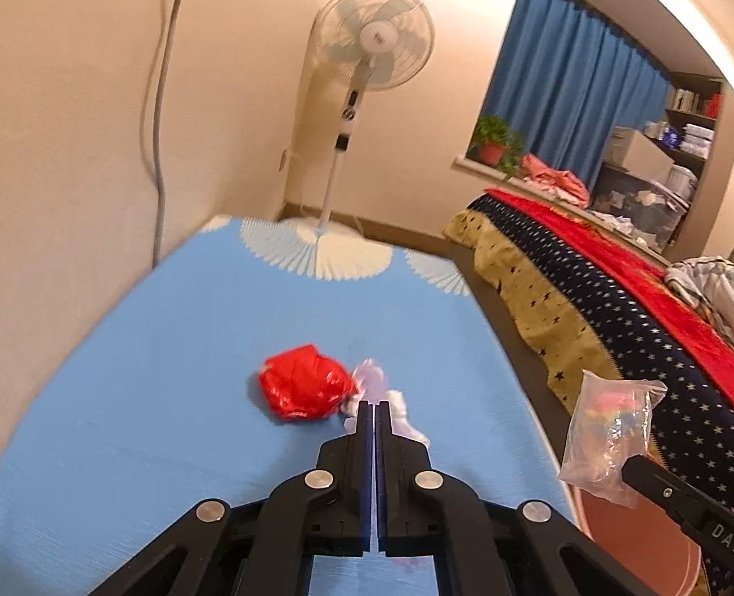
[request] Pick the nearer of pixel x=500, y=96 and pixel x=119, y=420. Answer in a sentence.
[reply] Checking pixel x=500, y=96 against pixel x=119, y=420, the one with less depth is pixel x=119, y=420.
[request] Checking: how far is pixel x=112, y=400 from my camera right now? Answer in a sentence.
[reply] Pixel x=112, y=400 lies at roughly 8.5 in from the camera.
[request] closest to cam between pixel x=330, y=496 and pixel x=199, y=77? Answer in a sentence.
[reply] Of the two, pixel x=330, y=496 and pixel x=199, y=77, the one nearest the camera is pixel x=330, y=496.
